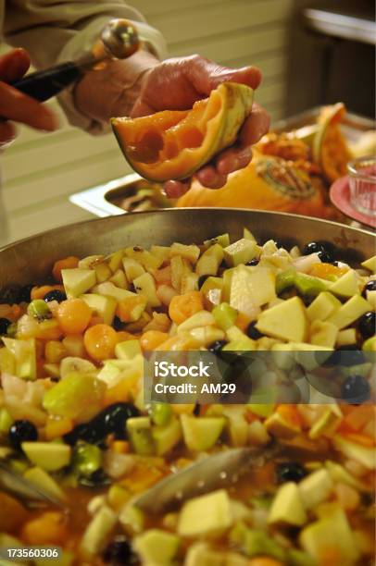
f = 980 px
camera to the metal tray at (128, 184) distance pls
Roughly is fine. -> roughly 117 cm
